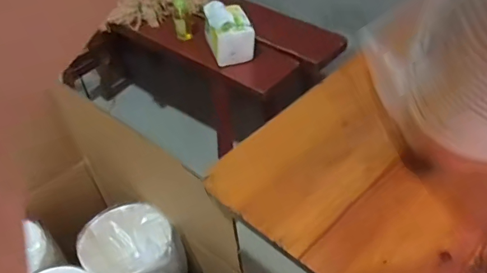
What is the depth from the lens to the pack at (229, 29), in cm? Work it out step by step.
Edges: (221, 1), (221, 67)
True size parallel to the image plane ≈ 16.7 cm
Size in pixels = 67 - 1 = 66 px
Focal length ≈ 400 px
Distance = focal length * true size / size in pixels = 400 * 16.7 / 66 = 101.2 cm
